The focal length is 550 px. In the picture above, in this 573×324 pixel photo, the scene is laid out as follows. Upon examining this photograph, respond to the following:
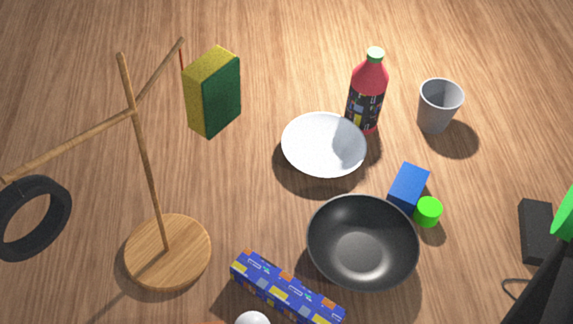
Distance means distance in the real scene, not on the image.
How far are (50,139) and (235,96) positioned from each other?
0.491 metres

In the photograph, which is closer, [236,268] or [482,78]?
[236,268]

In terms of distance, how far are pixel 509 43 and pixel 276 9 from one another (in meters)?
0.559

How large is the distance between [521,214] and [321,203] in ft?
1.169

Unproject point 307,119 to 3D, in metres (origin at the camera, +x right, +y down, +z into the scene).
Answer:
(0.042, -0.084, 1.083)

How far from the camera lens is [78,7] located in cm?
130.9

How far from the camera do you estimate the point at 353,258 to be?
0.921 meters

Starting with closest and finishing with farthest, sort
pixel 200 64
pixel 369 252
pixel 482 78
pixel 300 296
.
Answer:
pixel 200 64 < pixel 300 296 < pixel 369 252 < pixel 482 78

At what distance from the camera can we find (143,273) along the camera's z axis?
2.867ft

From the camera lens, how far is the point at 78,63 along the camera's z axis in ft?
3.899

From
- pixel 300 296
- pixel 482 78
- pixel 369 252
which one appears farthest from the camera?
pixel 482 78

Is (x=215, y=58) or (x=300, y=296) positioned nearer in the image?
(x=215, y=58)

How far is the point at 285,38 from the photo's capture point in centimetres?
127.4

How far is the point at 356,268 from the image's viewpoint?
0.909 m

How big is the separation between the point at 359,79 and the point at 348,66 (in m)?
0.231

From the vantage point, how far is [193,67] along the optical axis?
690 millimetres

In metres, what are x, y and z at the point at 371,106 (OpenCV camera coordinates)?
(0.161, -0.104, 1.037)

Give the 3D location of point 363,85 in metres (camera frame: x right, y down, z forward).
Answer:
(0.140, -0.139, 0.999)

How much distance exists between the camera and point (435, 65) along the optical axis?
4.071 ft

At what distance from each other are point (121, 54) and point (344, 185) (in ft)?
1.785

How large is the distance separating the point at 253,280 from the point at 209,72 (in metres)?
0.339

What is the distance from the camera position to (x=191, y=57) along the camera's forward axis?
121.7 cm
